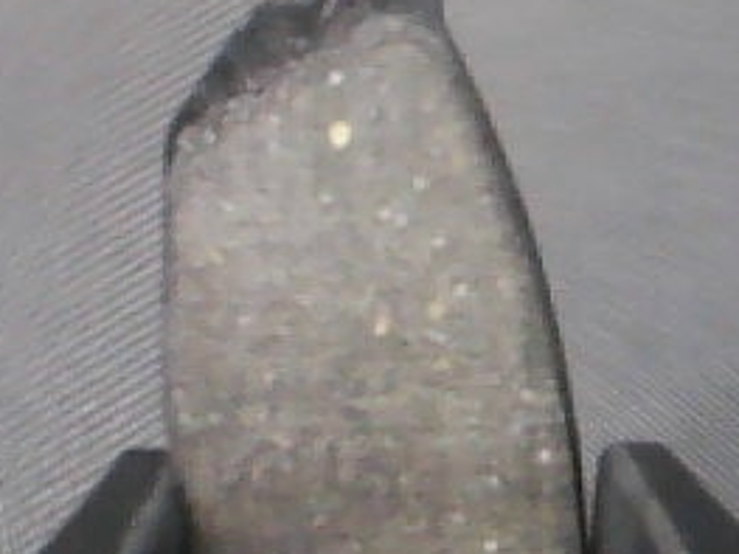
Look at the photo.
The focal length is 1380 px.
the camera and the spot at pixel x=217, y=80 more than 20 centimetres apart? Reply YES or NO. NO
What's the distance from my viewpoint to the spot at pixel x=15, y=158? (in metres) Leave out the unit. 0.275
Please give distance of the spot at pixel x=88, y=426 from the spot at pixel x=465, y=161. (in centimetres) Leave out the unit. 15.1
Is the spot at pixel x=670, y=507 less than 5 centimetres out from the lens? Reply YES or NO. NO
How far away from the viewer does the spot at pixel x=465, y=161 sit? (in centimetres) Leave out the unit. 12.8
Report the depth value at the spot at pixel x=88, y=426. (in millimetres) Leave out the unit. 261
